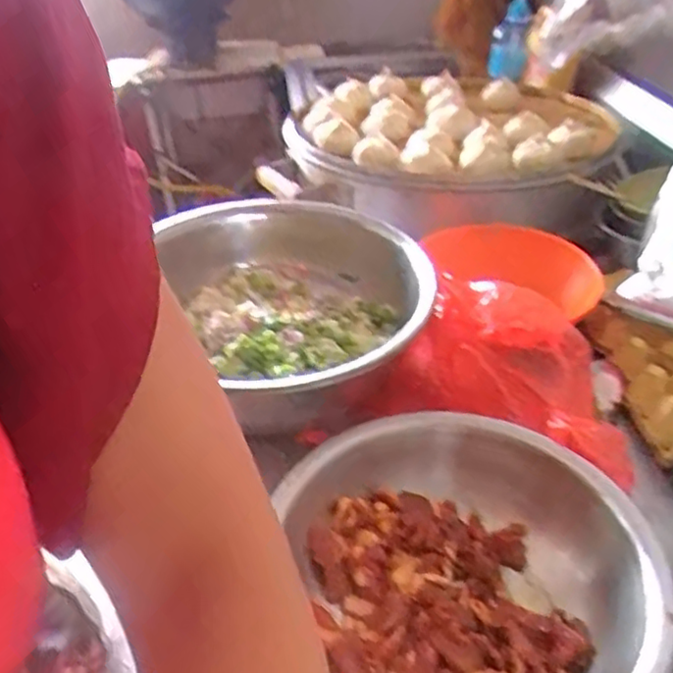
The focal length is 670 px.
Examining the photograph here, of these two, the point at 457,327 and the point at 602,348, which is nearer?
the point at 457,327

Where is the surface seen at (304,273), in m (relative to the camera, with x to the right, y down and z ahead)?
(-0.041, -0.082, 0.859)

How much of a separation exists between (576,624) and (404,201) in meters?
0.61

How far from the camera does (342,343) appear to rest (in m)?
0.74

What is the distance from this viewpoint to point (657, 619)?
43.0 centimetres

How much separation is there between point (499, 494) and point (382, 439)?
0.379ft

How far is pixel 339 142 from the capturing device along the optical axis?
1062mm

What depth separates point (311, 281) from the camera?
85.1 cm

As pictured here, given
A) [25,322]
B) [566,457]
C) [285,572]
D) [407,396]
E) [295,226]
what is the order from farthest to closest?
[295,226] → [407,396] → [566,457] → [285,572] → [25,322]

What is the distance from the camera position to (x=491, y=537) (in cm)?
57.6

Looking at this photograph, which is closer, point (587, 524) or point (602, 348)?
point (587, 524)

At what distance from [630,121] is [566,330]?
27.09 inches

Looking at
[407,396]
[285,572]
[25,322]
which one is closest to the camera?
[25,322]

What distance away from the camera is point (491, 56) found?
1472 mm

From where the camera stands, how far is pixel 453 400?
2.172ft

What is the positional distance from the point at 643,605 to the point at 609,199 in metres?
0.62

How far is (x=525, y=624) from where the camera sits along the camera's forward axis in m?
0.48

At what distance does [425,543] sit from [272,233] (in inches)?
18.59

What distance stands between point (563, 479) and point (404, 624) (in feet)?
0.57

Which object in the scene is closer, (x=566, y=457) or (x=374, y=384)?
(x=566, y=457)

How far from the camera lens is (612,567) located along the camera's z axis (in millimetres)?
494

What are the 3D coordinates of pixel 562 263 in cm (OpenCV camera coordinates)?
(26.5, -8.6, 78.2)

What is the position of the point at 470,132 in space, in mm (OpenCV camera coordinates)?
(207, -315, 1030)
